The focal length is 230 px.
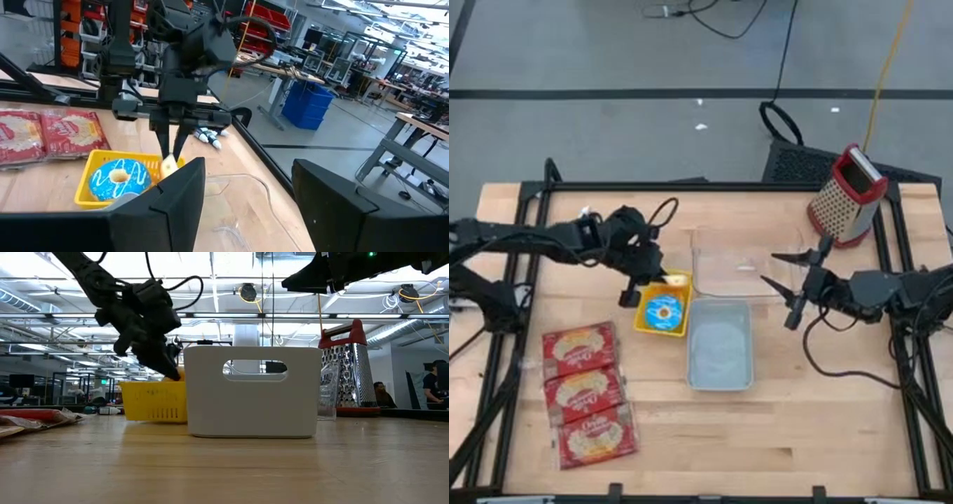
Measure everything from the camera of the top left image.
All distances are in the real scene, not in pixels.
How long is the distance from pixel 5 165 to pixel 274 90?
10.642ft

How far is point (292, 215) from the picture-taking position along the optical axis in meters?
0.45

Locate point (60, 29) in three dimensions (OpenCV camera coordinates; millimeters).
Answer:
(-1509, -899, 2047)

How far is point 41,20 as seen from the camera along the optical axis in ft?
6.58

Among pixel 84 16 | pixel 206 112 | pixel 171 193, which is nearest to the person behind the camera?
pixel 171 193

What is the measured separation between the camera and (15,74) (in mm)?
474

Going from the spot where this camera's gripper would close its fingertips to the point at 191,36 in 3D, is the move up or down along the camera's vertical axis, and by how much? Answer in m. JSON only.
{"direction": "up", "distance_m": 0.154}

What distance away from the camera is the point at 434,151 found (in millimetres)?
2516

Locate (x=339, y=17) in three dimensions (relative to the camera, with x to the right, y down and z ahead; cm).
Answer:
(252.5, -245.0, 498.7)

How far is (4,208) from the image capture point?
0.30 meters

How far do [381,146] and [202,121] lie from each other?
253.0cm

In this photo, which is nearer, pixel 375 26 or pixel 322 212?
pixel 322 212

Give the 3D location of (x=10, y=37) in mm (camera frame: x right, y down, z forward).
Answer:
(-2511, -1046, 2616)

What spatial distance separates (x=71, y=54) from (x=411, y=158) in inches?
132.81

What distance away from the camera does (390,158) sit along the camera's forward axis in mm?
2536

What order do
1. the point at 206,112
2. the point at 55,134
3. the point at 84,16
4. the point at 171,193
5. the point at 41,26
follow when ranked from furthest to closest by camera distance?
the point at 41,26
the point at 84,16
the point at 55,134
the point at 206,112
the point at 171,193

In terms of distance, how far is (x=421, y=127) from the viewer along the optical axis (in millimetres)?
2003

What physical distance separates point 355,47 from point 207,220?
232.36 inches

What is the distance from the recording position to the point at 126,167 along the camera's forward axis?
0.34 meters

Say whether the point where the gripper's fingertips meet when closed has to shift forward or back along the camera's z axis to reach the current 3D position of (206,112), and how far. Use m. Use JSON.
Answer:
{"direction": "forward", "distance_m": 0.261}

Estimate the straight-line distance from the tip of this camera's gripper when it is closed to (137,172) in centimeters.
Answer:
27.4

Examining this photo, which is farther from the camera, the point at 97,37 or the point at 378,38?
the point at 378,38

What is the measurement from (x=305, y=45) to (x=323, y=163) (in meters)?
3.49

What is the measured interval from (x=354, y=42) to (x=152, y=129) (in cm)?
590.3

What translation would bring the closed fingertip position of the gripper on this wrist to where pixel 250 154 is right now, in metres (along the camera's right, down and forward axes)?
(0.055, 0.055, 0.504)

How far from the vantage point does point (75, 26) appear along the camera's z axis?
6.726 ft

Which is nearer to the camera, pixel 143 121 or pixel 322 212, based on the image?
pixel 322 212
